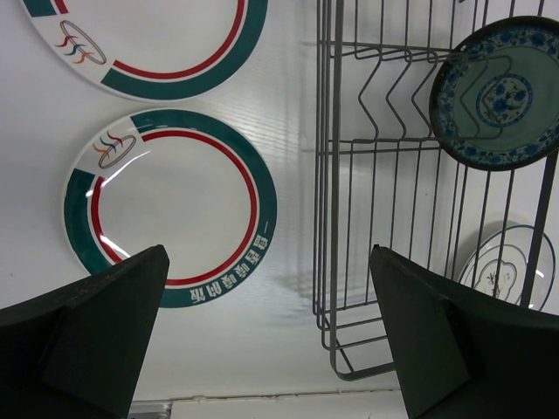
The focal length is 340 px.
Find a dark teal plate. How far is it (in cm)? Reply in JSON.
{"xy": [495, 93], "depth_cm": 36.3}
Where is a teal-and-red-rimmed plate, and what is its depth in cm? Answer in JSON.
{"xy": [171, 178], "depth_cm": 34.0}
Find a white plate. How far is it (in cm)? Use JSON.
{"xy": [519, 235], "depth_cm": 51.7}
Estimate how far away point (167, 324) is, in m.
0.375
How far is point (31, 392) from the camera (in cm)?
6.9
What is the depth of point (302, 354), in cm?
44.3
